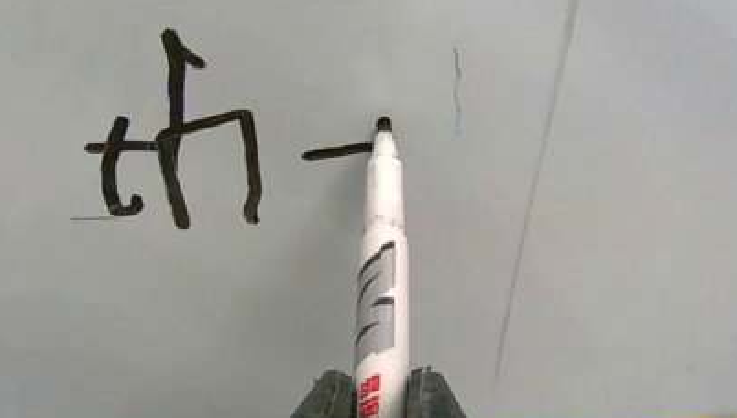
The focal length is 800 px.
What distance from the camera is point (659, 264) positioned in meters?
0.21

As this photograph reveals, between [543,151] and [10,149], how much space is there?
0.12m

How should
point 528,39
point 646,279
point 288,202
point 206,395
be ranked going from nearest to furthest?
point 528,39 → point 288,202 → point 646,279 → point 206,395

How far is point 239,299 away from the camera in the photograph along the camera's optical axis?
0.717 ft

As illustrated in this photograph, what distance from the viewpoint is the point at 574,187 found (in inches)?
7.74

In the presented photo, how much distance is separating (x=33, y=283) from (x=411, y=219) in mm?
100

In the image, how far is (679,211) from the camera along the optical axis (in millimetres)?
202

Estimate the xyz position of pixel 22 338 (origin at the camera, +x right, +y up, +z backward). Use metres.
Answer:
(-0.096, -0.036, -0.224)

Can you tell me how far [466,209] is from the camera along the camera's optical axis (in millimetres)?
201

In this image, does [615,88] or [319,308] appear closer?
[615,88]

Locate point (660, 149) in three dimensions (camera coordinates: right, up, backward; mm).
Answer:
(71, 14, -190)

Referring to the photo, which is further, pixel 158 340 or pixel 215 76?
pixel 158 340

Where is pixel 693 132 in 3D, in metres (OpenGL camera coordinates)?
(0.077, 0.018, -0.187)

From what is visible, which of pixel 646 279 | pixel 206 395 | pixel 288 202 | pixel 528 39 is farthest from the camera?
pixel 206 395

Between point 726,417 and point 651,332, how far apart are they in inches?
2.35

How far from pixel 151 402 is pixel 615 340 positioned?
143 mm

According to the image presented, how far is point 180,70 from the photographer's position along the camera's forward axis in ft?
0.57

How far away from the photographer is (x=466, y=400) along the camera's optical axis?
25.1cm

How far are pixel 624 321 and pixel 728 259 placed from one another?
1.37 inches

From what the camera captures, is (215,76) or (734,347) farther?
(734,347)

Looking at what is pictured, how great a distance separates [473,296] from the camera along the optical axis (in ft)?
0.72

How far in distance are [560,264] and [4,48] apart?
5.55 inches

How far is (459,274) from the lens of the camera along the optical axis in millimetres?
215
